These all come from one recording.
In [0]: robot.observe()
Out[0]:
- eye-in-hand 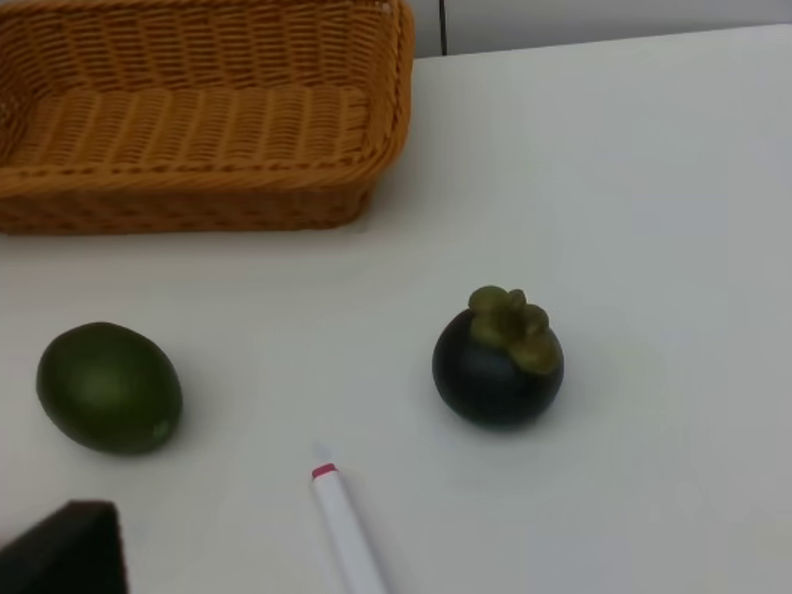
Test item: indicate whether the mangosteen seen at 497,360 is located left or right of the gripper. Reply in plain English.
Right, I think.
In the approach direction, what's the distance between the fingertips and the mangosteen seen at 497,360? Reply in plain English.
That'd be 26.5 centimeters.
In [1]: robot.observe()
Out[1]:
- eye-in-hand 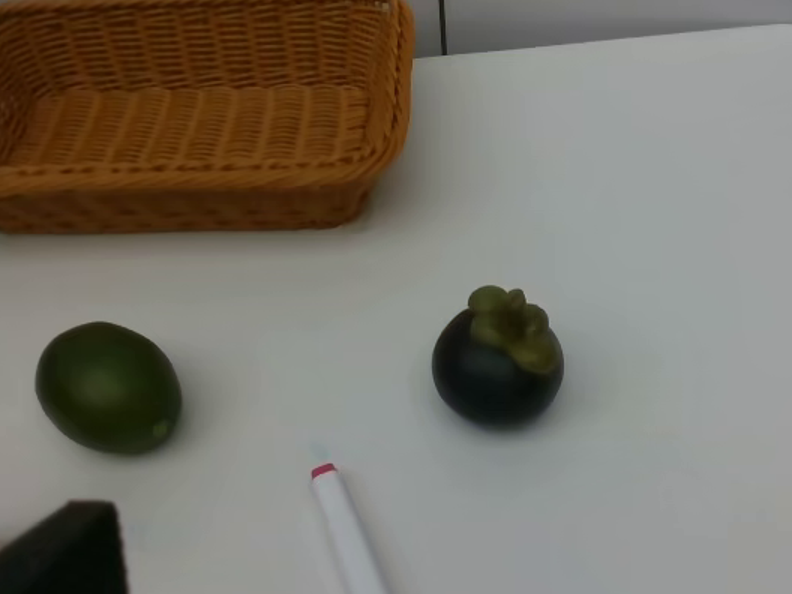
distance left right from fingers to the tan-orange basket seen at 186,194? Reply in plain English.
Just about 14.1 centimeters left.
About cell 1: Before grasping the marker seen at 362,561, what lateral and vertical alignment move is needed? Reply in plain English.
Go 3.5 centimeters left and 16.9 centimeters down.
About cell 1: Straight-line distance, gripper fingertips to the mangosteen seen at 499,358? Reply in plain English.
It's 28.4 centimeters.
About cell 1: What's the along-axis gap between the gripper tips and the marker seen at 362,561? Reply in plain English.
21.4 centimeters.
